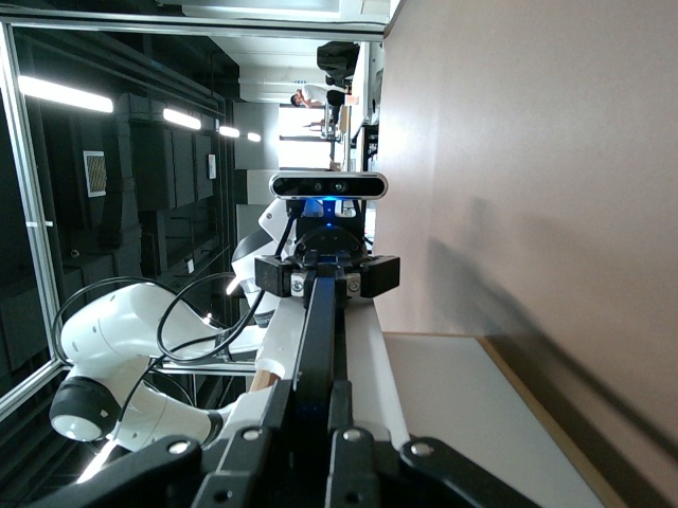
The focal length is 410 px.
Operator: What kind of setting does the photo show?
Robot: It shows an indoor workspace with a dark ceiling and bright strip lights.
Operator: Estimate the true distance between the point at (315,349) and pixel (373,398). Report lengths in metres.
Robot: 0.041
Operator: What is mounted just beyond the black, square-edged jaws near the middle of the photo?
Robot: A silver and black camera bar with several lenses is mounted just beyond them.
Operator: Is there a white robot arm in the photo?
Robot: Yes, there is.
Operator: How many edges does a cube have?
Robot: A cube has twelve edges.
